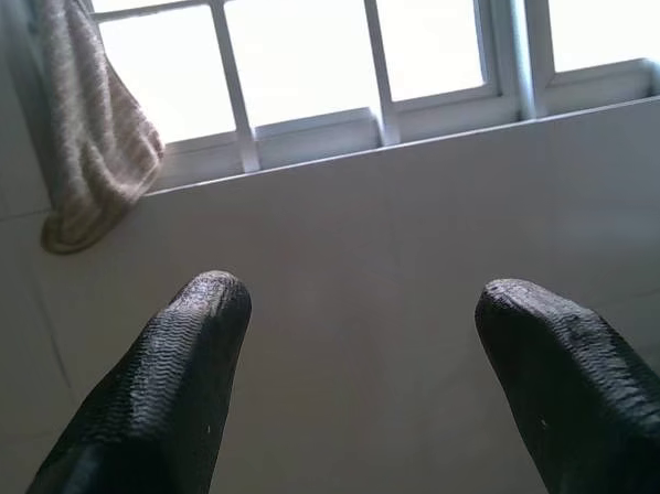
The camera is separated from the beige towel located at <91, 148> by 42.3 cm.
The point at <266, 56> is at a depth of 53.5 cm.
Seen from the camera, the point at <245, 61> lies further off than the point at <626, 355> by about 46.5 cm.
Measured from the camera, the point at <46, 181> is 42.9 cm away.
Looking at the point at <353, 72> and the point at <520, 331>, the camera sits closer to the point at <520, 331>.
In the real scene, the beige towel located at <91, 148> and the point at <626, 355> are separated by 46.2 cm, point to point.
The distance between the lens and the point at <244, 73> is 53.3 cm.
